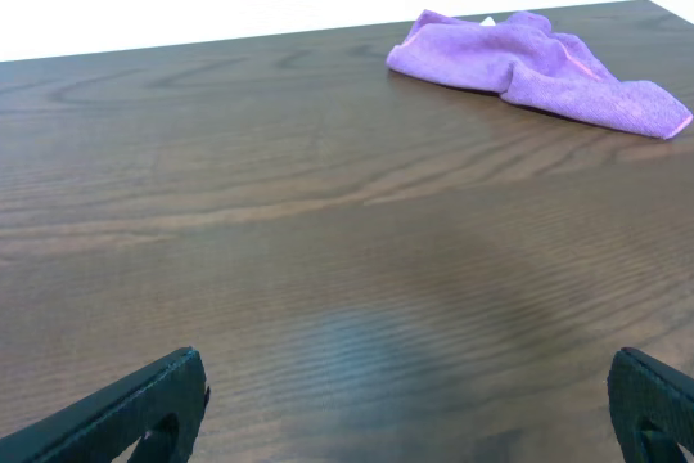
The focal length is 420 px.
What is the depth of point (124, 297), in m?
0.264
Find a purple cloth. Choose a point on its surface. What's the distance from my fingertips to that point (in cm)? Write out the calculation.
Where the fingertips would meet: pixel (400, 382), depth ≈ 9.5 cm
Purple cloth: pixel (454, 45), depth ≈ 44.4 cm
Ahead = object depth − fingertip depth = 44.4 − 9.5 = 34.9 cm
Right of the fingertips ≈ 5.7 cm
Down from the fingertips ≈ -23.1 cm
Total distance = √(ahead² + right² + down²) = √(34.9² + 5.7² + (-23.1)²) = 42.2 cm
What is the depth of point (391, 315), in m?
0.255
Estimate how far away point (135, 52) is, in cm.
50.7
